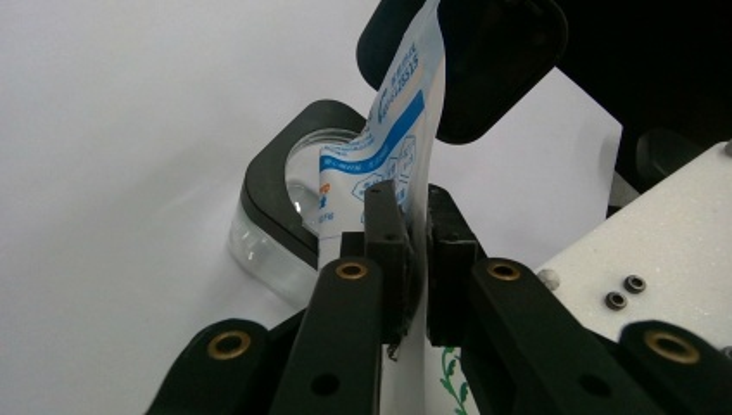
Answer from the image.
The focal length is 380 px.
What distance is the surface at (87, 363) from the camera at?
a. 4.4 cm
b. 8.6 cm
c. 16.8 cm
c
Which one's further back, the surface at (601, 310) or the surface at (551, 123)?
a. the surface at (601, 310)
b. the surface at (551, 123)
b
How far does the camera sit from the surface at (637, 166)?
a. 224.1 cm
b. 67.9 cm
c. 37.4 cm
d. 123.4 cm
c
Guess how far the surface at (691, 223) is from the lens.
a. 10.3 cm
b. 6.1 cm
a
How far are the surface at (135, 76) and the surface at (637, 166) from each other?
a. 44.4 cm
b. 21.1 cm
a
Between the surface at (691, 223) and the surface at (551, 123), how far is it?
a. 54.2 cm
b. 33.6 cm
b
Any idea how far the surface at (87, 363) is from the surface at (213, 59)?
a. 9.3 cm
b. 20.0 cm
b
